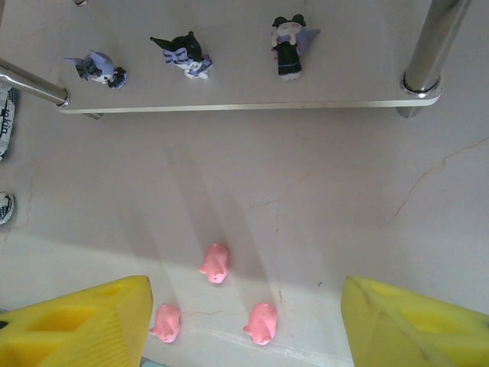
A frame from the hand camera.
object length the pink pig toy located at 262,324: 0.043m
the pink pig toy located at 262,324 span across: 0.030m
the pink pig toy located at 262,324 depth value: 0.326m
